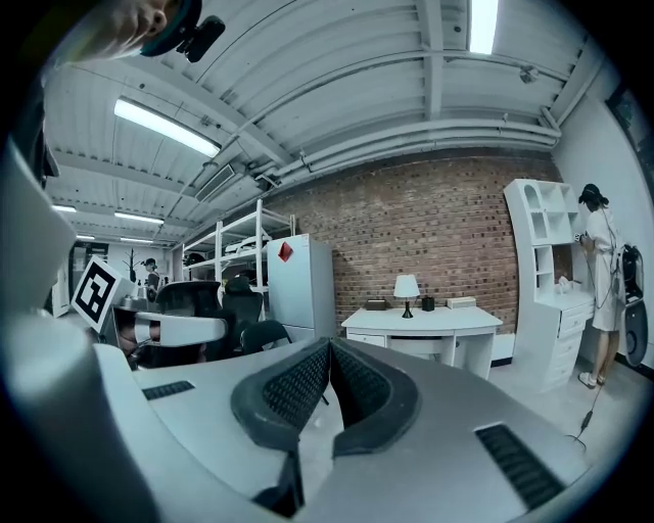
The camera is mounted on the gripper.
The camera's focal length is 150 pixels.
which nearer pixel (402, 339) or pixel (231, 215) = pixel (402, 339)
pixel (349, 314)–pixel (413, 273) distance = 0.86 m
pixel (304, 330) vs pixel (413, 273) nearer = pixel (304, 330)
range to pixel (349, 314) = 1.76 m
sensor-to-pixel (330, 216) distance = 1.92 m
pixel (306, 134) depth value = 1.61 m
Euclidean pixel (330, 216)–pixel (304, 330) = 1.38 m
